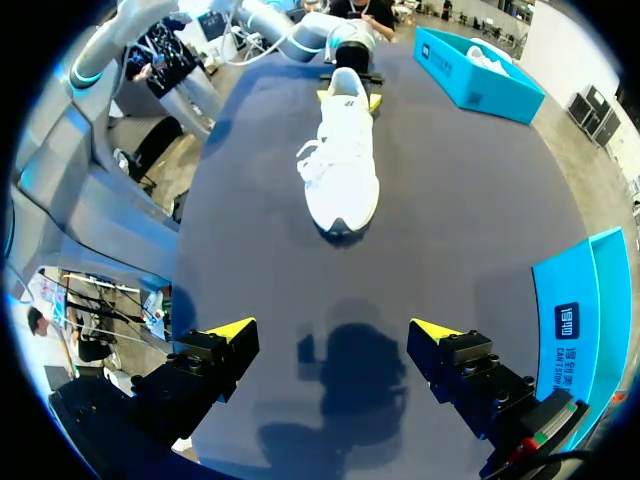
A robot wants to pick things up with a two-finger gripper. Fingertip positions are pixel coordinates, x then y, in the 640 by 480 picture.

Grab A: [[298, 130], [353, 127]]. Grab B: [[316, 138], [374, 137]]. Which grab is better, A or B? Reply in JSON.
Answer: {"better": "B", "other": "finger_hits_object"}

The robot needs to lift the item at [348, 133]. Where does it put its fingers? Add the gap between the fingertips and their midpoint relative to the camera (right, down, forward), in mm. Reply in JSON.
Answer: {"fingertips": [[315, 146], [375, 145]], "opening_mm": 90, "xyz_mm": [17, -150, 288]}

